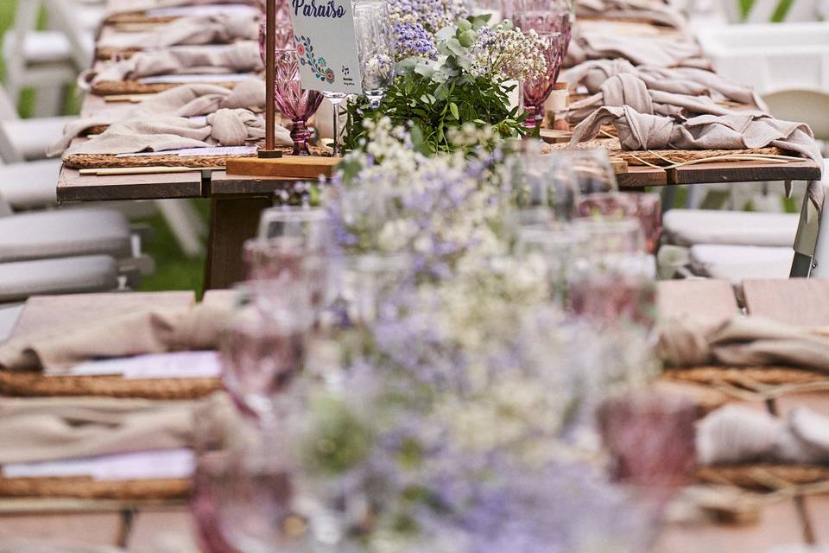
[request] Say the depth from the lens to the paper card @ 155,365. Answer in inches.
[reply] 73.2 in.
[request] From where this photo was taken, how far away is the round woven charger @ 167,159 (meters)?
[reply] 2.527 m.
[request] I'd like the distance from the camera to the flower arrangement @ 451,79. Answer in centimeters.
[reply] 246.2 cm.
